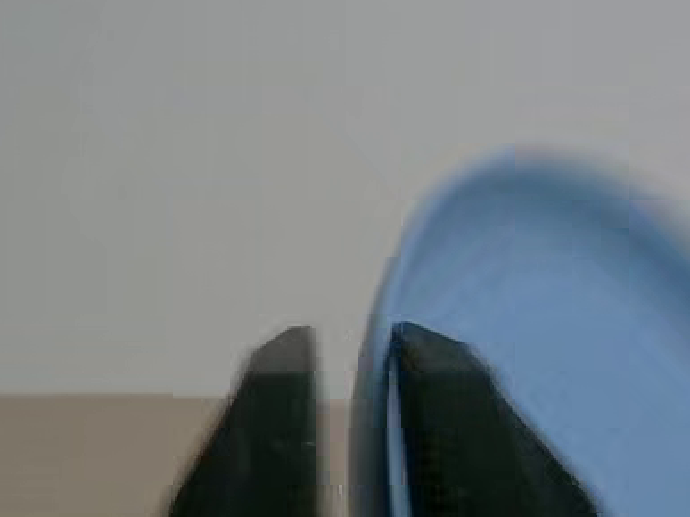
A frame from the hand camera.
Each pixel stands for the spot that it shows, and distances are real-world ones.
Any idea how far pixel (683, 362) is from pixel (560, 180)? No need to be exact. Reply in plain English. I'd say 6 centimetres.
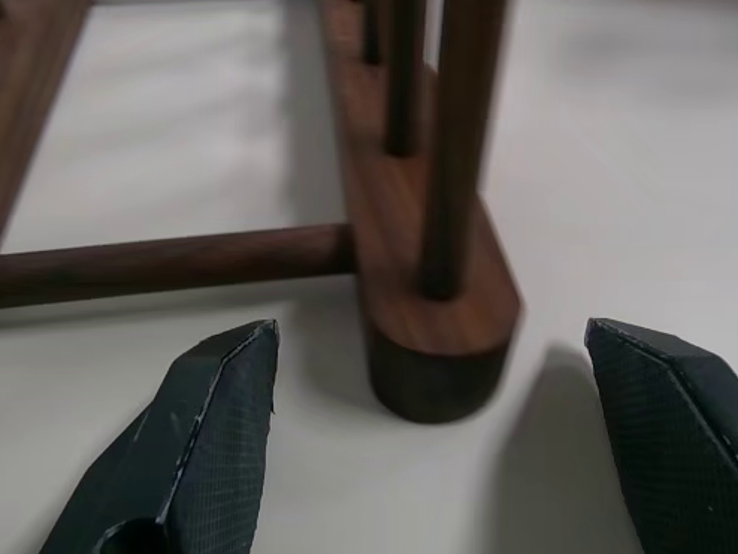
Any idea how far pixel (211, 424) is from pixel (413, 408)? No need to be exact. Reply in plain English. I'd say 4 centimetres.
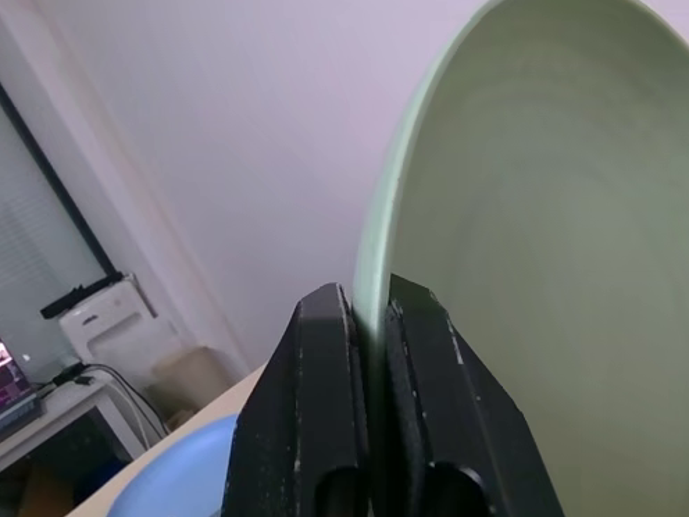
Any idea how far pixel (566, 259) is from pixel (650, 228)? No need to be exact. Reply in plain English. I'd say 4 centimetres.
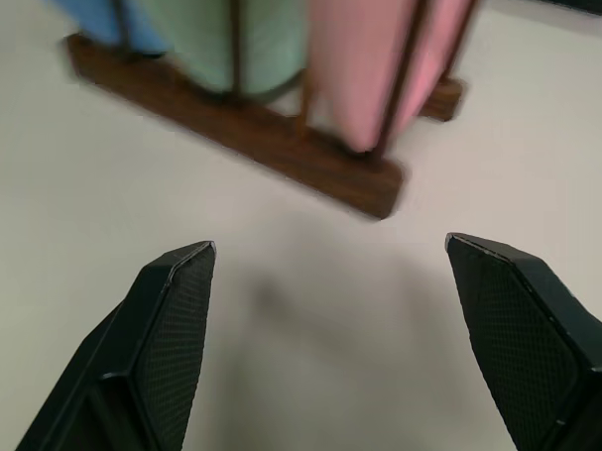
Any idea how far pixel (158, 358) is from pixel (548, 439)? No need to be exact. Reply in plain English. I'd say 7 centimetres.
